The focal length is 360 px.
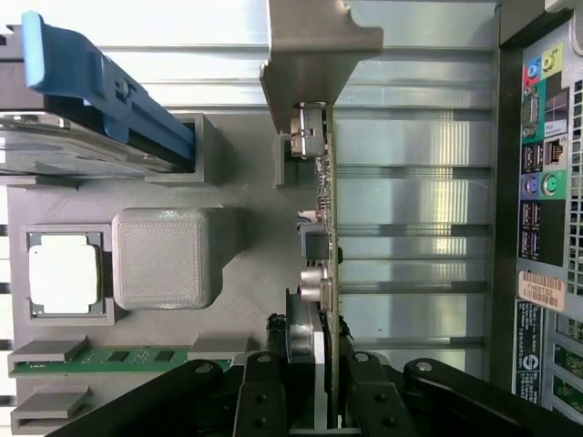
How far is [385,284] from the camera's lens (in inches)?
9.78

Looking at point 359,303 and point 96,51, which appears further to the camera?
point 359,303

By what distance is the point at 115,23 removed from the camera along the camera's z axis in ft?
0.78

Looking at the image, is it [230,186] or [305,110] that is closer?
[305,110]

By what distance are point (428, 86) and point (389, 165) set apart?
0.06m

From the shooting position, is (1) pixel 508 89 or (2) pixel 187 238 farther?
(1) pixel 508 89

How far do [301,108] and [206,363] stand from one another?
8.2 centimetres

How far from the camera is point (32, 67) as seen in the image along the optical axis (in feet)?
0.25

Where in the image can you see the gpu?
(330,218)

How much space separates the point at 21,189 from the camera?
23.6 cm

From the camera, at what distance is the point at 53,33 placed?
0.08 metres

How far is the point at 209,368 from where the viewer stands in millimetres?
101

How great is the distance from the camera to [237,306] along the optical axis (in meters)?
0.24

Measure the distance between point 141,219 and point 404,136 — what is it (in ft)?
0.64

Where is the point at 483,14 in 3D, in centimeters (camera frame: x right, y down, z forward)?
(12.9, -14.0, 23.8)

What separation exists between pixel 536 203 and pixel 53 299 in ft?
1.00

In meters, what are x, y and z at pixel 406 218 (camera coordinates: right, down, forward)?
(0.080, -0.003, 0.246)

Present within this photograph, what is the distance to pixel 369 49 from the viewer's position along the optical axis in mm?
78
